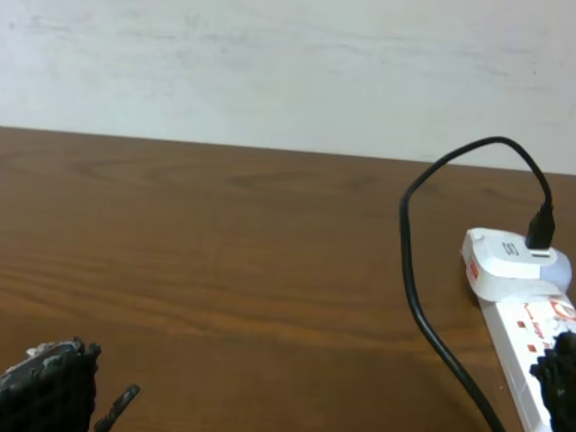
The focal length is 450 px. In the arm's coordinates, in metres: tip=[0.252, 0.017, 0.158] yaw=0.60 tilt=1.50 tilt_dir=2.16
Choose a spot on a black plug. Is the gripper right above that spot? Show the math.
Black plug: at (541, 228)
Going straight down, the gripper lands: below the picture
Offset right in the picture ≈ 0.173 m
Offset up in the picture ≈ 0.221 m
Picture right, in the arm's axes = (cos(yaw), sin(yaw)) = (cos(0.60), sin(0.60)) = (0.825, 0.565)
Picture up, in the arm's axes = (-sin(yaw), cos(yaw)) = (-0.565, 0.825)
Move = offset right × picture right + offset up × picture up = 0.173 × (0.825, 0.565) + 0.221 × (-0.565, 0.825) = (0.018, 0.280) m
Goal = tip + move = (0.252, 0.017) + (0.018, 0.280) = (0.270, 0.297) m
Length of the move = √(0.018² + 0.280²) = 0.281 m
Lined up (within 0.02 m)? 0.281 ≥ 0.02, so no
